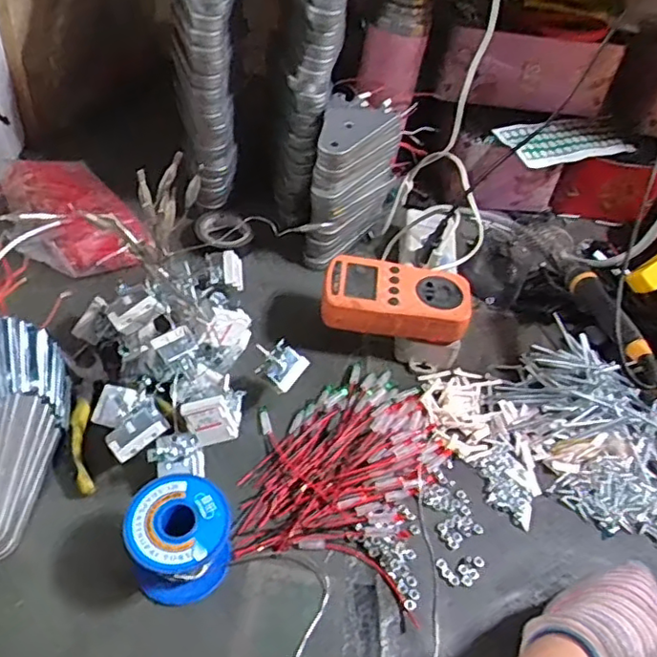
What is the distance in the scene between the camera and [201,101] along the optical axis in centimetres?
57.2

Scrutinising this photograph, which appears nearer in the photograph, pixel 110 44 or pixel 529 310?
pixel 529 310

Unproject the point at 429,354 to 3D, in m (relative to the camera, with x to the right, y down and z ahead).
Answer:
(0.091, 0.024, 0.558)

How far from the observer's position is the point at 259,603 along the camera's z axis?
41.9 centimetres

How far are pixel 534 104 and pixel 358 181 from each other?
309mm

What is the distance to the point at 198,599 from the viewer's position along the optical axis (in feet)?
1.352

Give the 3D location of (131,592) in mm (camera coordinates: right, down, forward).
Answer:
(-130, 174, 407)

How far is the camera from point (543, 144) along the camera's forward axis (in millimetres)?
704

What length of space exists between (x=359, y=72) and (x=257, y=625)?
1.788ft

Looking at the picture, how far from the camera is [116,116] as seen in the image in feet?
2.596

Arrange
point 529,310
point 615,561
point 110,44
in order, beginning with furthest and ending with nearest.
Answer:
point 110,44, point 529,310, point 615,561

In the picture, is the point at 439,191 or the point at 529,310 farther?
the point at 439,191

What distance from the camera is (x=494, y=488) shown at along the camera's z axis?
493 millimetres

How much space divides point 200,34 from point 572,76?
38.4 cm

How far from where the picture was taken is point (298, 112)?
59.9 centimetres

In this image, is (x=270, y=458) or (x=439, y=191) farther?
(x=439, y=191)

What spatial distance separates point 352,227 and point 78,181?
0.283 metres

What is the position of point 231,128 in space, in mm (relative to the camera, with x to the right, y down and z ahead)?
(-97, -200, 614)

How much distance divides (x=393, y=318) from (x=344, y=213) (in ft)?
0.473

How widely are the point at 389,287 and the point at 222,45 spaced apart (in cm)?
26.7

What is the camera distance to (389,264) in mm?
564

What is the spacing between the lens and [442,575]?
1.452ft

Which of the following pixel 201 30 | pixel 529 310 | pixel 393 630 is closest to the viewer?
pixel 393 630
